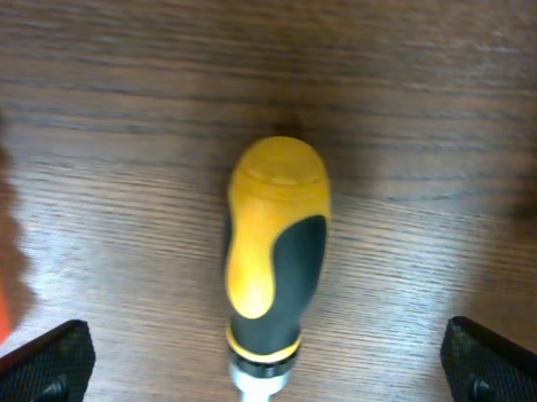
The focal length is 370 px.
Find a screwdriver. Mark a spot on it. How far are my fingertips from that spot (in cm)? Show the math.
Where the fingertips would meet: pixel (266, 338), depth ≈ 9.5 cm
Screwdriver: pixel (281, 182), depth ≈ 8.8 cm
Forward = object depth - fingertip depth = 8.8 - 9.5 = -0.7 cm
Right of the fingertips ≈ 0.3 cm
Down from the fingertips ≈ -4.0 cm
Straight-line distance = √(forward² + right² + down²) = √((-0.7)² + 0.3² + (-4.0)²) = 4.1 cm
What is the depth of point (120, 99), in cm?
11.1
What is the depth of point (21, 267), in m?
0.135
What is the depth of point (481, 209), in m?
0.120
